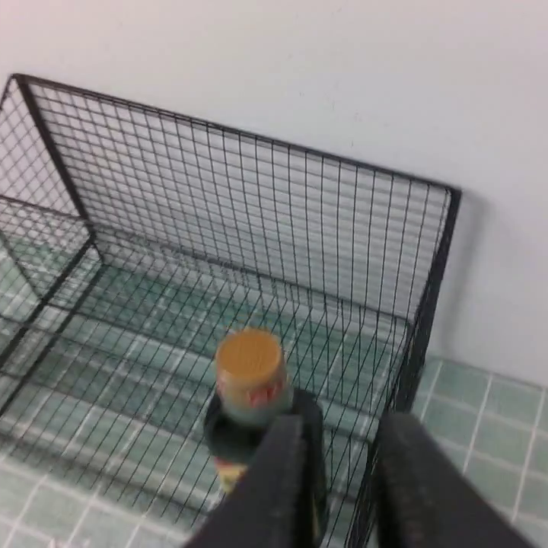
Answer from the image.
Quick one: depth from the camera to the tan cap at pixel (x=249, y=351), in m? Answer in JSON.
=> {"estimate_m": 0.35}
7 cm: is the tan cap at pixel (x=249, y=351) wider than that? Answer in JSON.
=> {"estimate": false}
